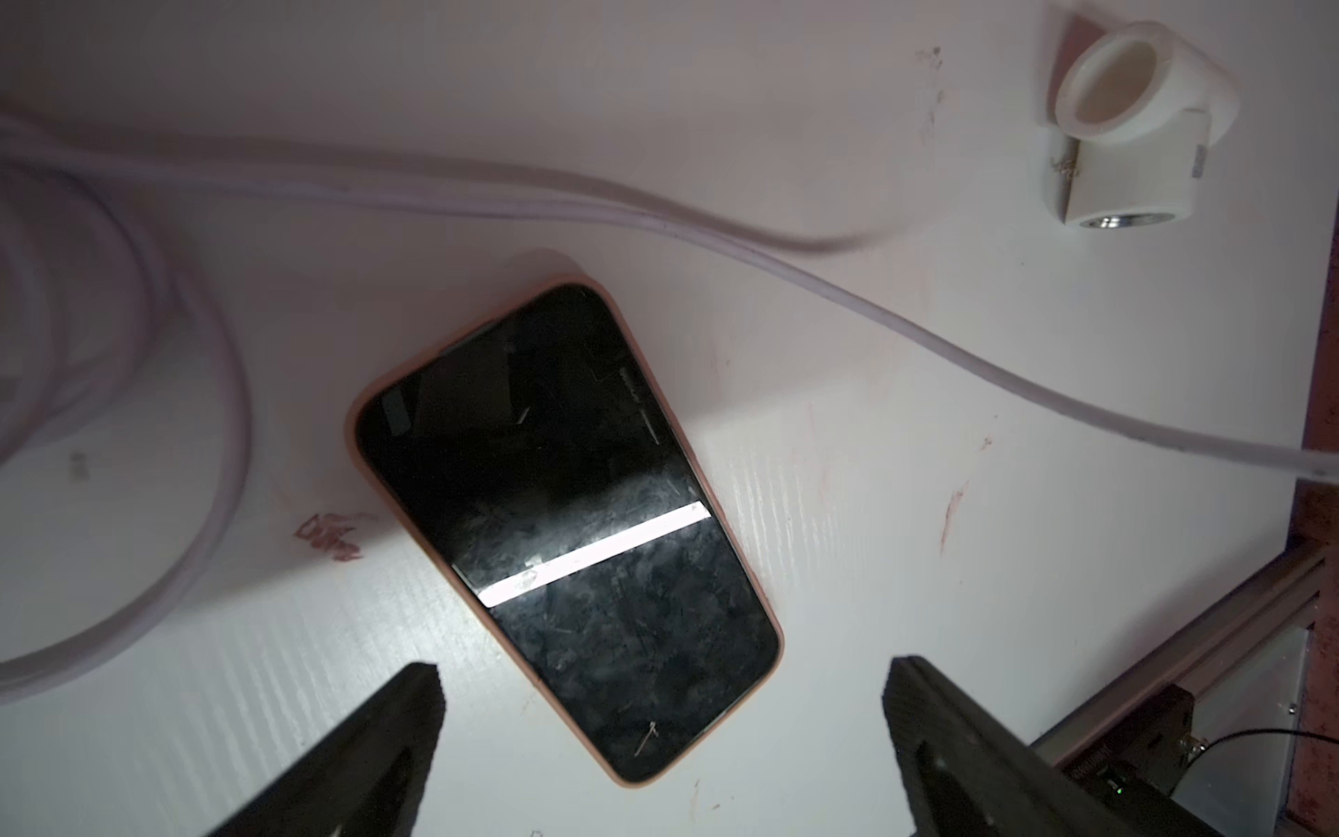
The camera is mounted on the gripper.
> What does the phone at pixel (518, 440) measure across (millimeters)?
about 73 millimeters
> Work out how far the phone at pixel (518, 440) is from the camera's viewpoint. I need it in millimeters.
about 126 millimeters
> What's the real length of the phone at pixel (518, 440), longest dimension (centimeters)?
about 14.6 centimeters
